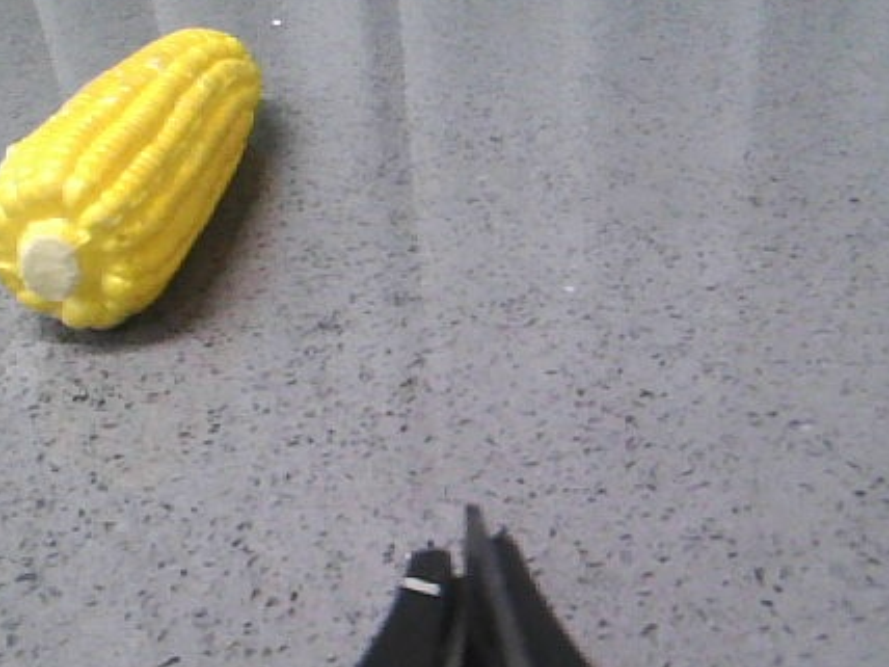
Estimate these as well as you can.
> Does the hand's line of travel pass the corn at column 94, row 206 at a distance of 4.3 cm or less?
no
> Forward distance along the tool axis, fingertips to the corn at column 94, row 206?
144 mm
